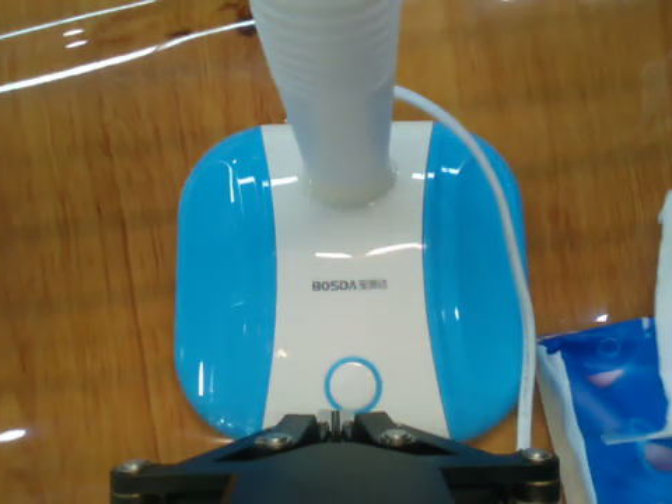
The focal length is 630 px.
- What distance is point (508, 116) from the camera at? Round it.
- ~33 cm
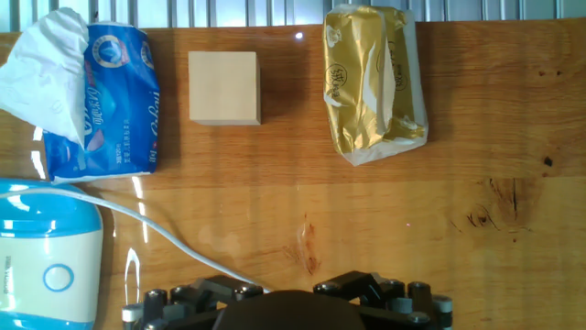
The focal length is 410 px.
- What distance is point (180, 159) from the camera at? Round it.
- ~42 cm
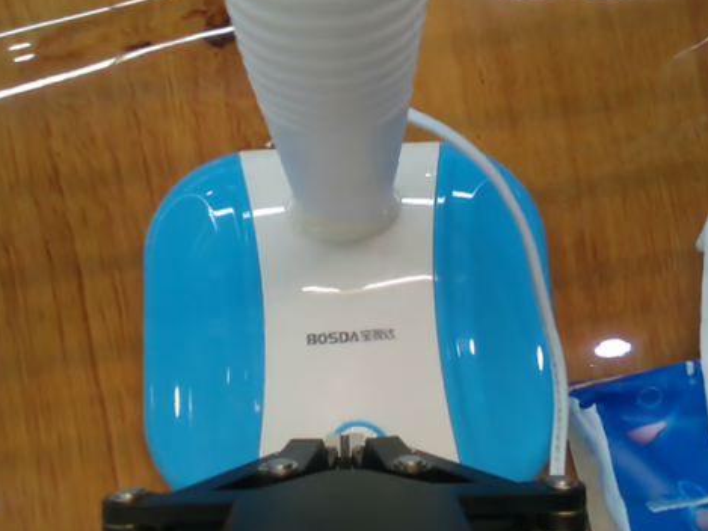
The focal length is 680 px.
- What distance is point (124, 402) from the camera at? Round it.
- ~29 cm
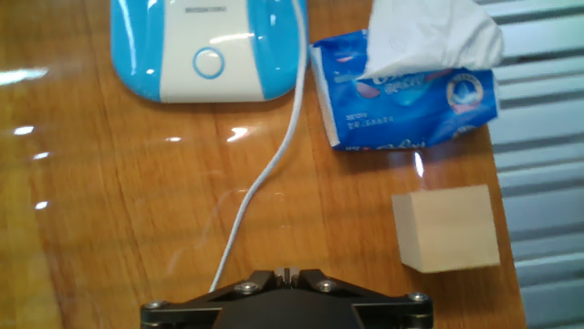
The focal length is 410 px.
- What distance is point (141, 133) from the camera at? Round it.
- ~37 cm
